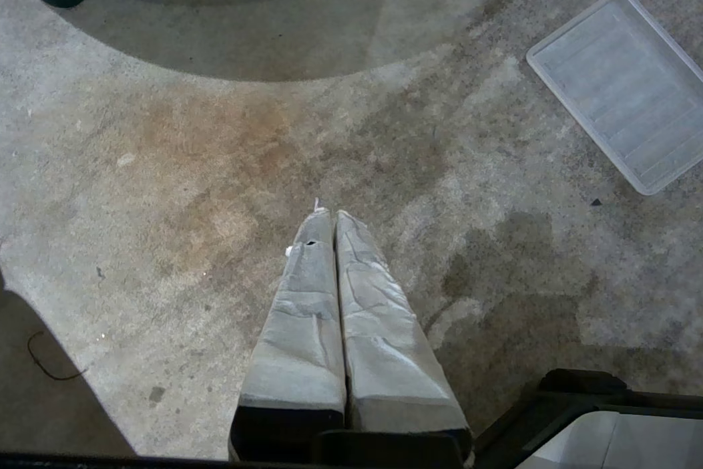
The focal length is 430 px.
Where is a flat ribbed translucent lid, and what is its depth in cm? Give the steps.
Pixel: (624, 94)
Edges: (585, 132), (682, 49)
Size in the image = sqrt((682 - 585)^2 + (132 - 49)^2) = 128 px
Physical size: about 18.7 cm
Distance from the camera = focal length * physical size / size in the image = 430 * 18.7 / 128 = 62.8 cm
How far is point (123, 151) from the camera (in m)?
0.63
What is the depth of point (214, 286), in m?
0.60
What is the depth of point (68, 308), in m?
0.60
